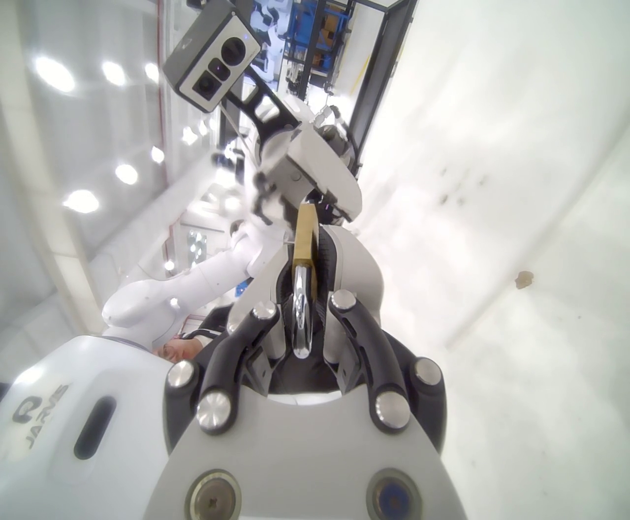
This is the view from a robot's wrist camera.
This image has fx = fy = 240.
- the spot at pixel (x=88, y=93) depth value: 305.2cm
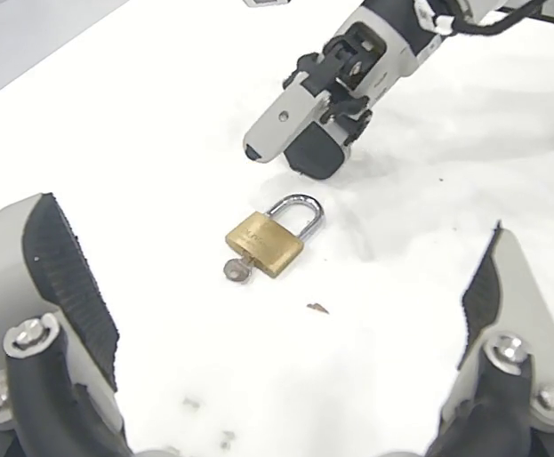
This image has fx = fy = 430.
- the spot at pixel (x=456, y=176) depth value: 36.0cm
